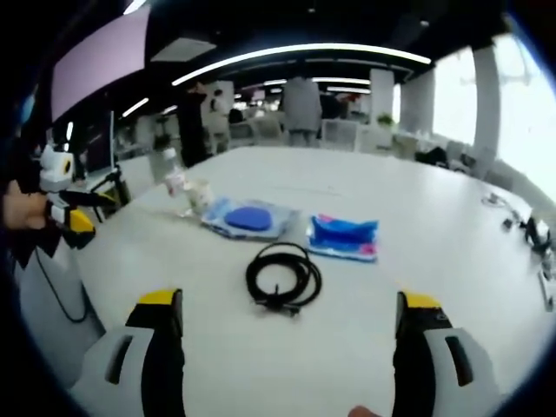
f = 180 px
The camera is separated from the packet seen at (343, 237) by 321 millimetres.
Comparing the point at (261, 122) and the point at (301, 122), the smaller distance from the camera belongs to the point at (301, 122).
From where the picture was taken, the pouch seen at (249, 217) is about 396 millimetres away.
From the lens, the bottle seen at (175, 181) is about 384 millimetres away.
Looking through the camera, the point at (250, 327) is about 198 millimetres away.
